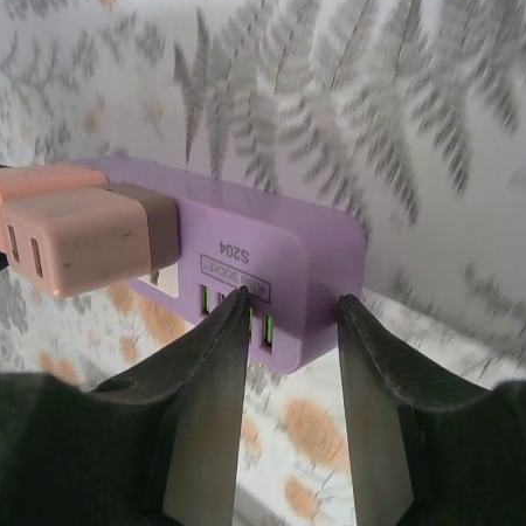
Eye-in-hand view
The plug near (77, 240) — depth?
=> ~14.0 centimetres.
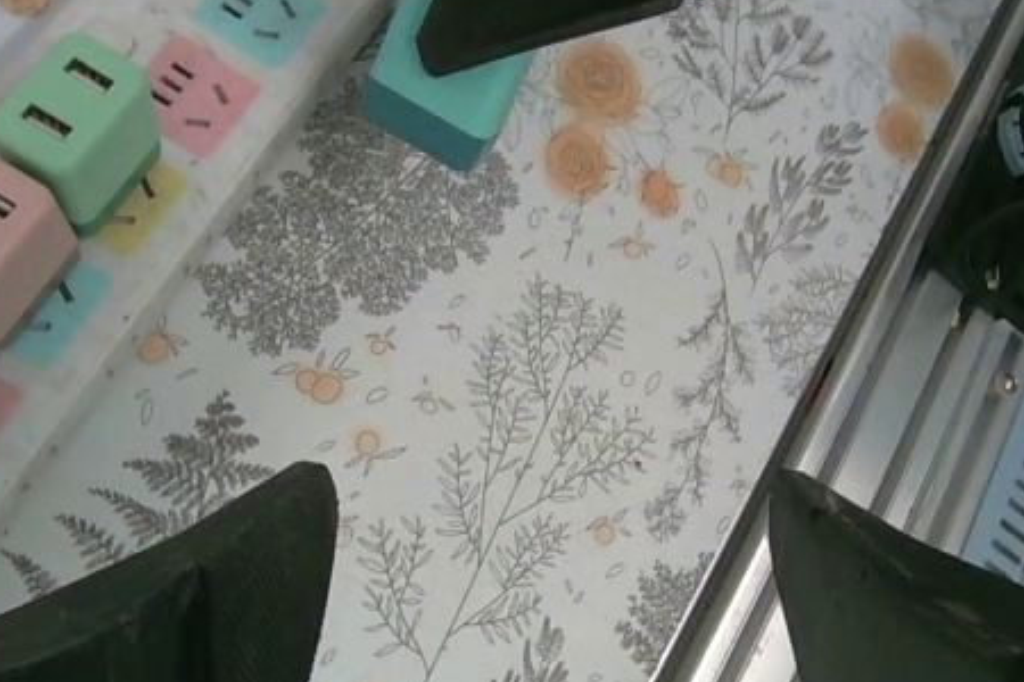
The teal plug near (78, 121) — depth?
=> ~23.7 centimetres.
